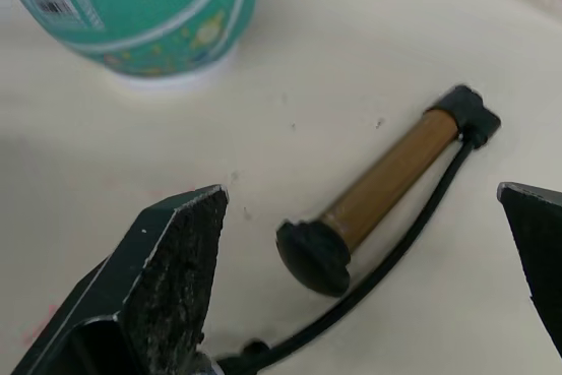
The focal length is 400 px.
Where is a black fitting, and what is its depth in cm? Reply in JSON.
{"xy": [461, 103], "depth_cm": 26.7}
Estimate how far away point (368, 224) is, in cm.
20.9
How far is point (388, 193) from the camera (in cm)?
21.8
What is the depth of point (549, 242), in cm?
8.0
